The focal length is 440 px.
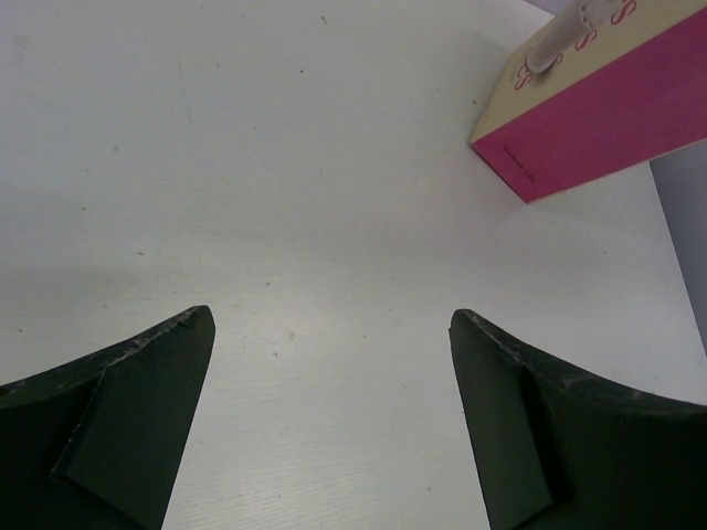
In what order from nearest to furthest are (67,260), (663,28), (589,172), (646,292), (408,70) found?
(67,260), (663,28), (589,172), (408,70), (646,292)

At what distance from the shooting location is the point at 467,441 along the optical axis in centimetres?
39.3

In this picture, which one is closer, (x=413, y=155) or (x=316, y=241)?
(x=316, y=241)

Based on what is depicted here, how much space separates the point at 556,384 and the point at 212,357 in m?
0.27

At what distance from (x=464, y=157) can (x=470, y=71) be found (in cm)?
13.2

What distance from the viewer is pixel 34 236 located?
0.908 ft

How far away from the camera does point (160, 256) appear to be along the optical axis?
0.31 metres

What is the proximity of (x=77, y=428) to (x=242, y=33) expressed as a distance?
402 mm

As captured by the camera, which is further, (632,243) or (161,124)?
(632,243)

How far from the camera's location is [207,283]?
32.1 cm

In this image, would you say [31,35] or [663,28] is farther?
[663,28]

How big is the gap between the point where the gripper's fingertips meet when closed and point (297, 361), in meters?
0.20

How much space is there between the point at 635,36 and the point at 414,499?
1.375ft

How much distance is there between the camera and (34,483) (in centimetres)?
6.7

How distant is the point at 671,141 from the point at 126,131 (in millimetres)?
462

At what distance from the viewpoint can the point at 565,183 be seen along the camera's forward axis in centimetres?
47.5

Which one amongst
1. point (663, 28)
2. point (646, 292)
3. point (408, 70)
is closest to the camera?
point (663, 28)

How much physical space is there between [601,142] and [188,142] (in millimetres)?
384

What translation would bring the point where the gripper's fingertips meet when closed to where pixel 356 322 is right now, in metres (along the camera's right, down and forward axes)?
(0.015, 0.029, 0.222)

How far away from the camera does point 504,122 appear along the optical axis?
17.95 inches

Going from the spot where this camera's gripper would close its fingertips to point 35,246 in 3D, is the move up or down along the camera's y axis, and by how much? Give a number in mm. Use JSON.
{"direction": "up", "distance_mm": 31}

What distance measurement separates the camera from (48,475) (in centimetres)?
7.0

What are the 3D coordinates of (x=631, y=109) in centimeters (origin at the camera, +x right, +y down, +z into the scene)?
(25.7, -14.3, 38.5)

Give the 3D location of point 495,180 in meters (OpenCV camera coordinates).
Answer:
(0.176, -0.104, 0.507)

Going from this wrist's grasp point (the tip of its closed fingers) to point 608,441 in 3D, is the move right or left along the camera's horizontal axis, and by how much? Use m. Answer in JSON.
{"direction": "right", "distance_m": 0.042}

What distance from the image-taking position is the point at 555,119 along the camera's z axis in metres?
0.43

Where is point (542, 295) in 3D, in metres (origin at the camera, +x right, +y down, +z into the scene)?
(0.226, 0.030, 0.494)
